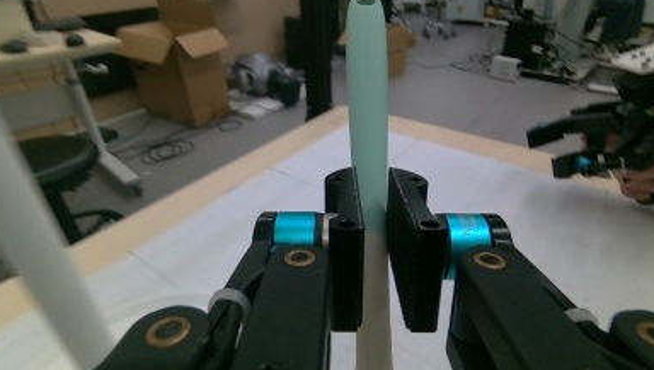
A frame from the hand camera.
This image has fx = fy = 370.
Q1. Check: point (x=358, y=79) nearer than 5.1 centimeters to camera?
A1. no

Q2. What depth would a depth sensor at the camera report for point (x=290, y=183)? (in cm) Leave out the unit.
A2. 48.1

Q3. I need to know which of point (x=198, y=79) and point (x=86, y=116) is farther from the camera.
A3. point (x=198, y=79)

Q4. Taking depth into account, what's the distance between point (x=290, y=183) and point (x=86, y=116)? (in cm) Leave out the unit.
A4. 158.7

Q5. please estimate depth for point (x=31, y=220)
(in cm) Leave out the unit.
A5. 14.2

